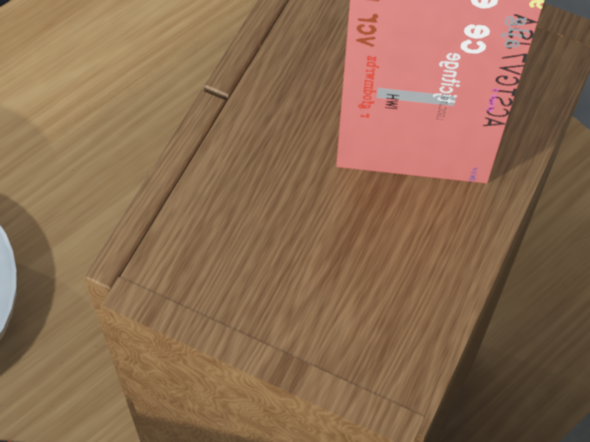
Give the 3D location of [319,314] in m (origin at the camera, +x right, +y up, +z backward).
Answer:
(0.011, -0.043, -0.542)

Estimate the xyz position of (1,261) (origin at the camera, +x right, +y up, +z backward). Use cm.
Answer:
(-24.7, -3.4, -100.9)

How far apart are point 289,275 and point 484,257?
0.091 m

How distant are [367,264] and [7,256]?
0.518m

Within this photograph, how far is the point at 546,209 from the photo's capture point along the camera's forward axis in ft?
3.558

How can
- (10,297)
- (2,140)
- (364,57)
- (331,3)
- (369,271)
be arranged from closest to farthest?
(364,57) < (369,271) < (331,3) < (10,297) < (2,140)

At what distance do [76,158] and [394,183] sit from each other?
0.586 m

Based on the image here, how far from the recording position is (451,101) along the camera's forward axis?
0.517 meters

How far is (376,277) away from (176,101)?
2.026ft

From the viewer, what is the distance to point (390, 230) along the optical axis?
56.3 cm

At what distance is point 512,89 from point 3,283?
0.616 m

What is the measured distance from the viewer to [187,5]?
1.187 metres

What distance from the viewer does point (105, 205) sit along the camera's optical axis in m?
1.081

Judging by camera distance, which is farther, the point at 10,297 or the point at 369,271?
the point at 10,297

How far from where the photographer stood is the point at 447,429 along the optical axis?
3.240 ft

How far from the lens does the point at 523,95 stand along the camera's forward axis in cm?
59.9

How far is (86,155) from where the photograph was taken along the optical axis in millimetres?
1106

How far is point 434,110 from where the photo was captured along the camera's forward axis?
1.720 feet

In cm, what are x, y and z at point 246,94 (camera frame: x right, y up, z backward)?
(-2.4, 6.3, -59.7)

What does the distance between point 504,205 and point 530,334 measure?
0.481m

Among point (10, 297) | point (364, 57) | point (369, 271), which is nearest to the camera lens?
point (364, 57)

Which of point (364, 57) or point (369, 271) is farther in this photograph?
point (369, 271)

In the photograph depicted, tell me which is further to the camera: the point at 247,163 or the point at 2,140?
the point at 2,140
